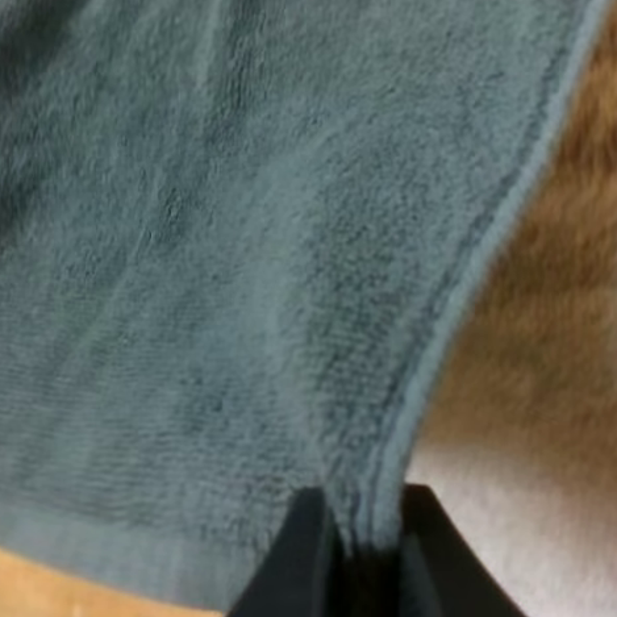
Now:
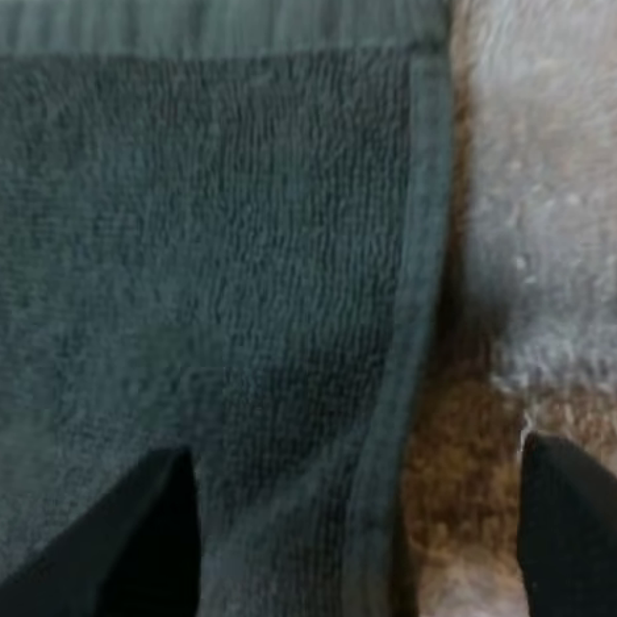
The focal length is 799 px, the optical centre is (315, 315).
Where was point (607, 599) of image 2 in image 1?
on the gripper
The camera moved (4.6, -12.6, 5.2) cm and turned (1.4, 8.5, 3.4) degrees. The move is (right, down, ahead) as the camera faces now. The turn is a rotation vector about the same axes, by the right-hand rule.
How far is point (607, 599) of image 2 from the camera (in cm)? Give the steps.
Match in image 1: it moves with the camera, so can't triangulate
Depth ≈ 9.3 cm
